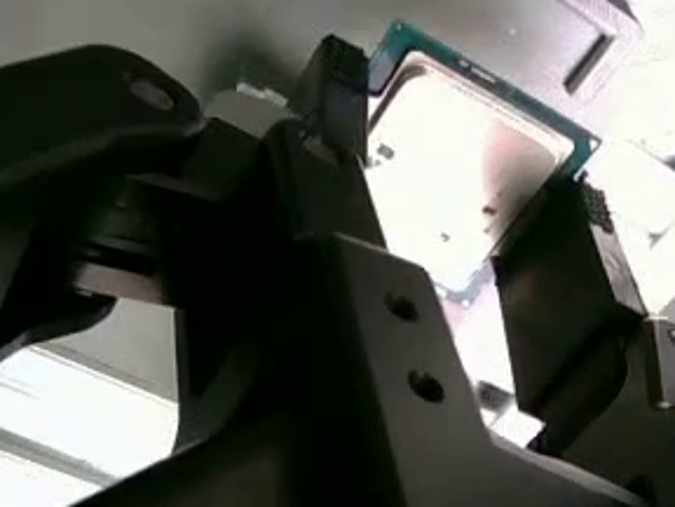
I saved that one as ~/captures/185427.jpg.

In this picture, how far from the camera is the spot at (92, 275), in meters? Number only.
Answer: 0.109
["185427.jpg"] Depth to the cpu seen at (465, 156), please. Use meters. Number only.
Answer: 0.151
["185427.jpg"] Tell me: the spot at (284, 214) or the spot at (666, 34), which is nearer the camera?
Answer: spot at (284, 214)
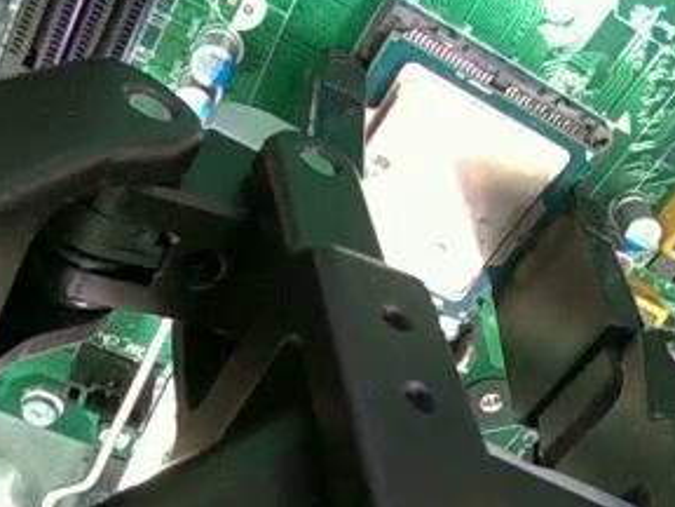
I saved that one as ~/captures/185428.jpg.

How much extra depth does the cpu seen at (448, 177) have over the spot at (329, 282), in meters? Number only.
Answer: 0.057
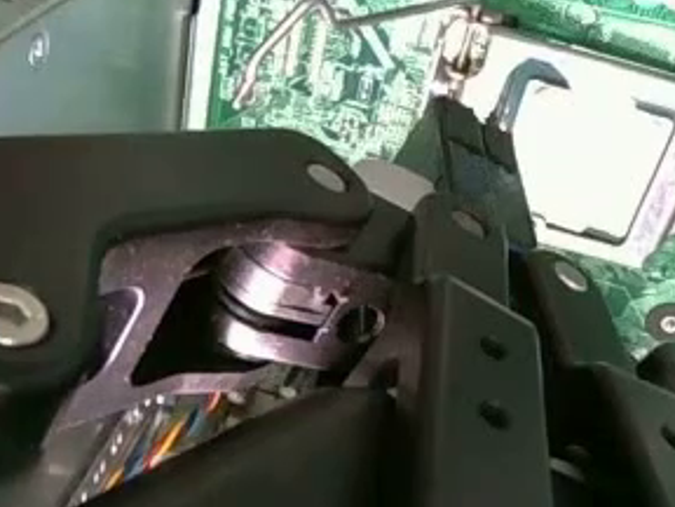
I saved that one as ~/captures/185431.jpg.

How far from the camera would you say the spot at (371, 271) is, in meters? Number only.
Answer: 0.123
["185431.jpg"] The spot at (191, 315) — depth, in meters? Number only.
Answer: 0.118
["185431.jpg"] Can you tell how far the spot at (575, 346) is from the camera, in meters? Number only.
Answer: 0.119
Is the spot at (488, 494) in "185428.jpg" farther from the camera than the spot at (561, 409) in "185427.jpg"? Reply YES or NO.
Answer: NO
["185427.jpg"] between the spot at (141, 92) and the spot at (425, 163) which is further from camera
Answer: spot at (425, 163)
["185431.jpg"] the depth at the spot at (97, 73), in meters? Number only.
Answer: 0.183
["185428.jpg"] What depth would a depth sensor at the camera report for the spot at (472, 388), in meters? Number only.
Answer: 0.179
